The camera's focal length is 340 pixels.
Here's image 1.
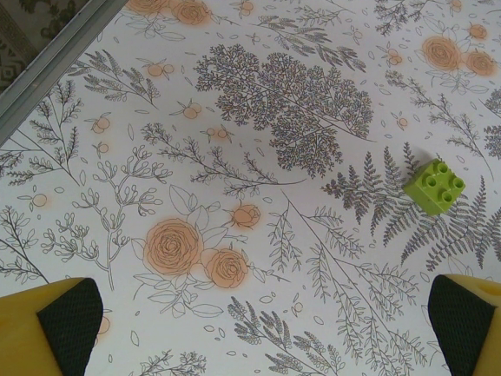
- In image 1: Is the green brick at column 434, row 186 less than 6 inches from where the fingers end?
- No.
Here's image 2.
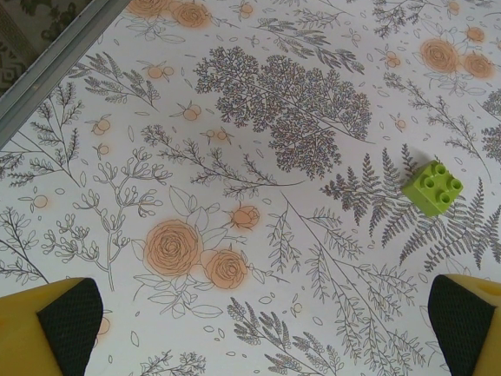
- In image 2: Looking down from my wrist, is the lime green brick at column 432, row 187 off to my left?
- No.
